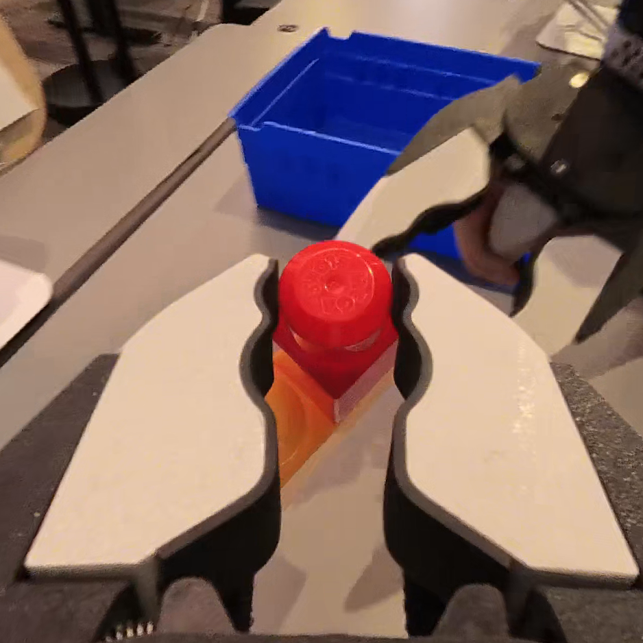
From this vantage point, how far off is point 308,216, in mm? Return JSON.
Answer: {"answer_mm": 527}
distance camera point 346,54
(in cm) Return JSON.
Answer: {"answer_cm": 59.4}
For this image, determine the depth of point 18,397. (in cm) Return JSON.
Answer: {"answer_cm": 40.4}
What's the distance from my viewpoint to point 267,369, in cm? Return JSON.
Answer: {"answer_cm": 10.5}
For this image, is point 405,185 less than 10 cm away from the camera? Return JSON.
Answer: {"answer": false}
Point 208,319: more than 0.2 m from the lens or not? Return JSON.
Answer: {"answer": false}
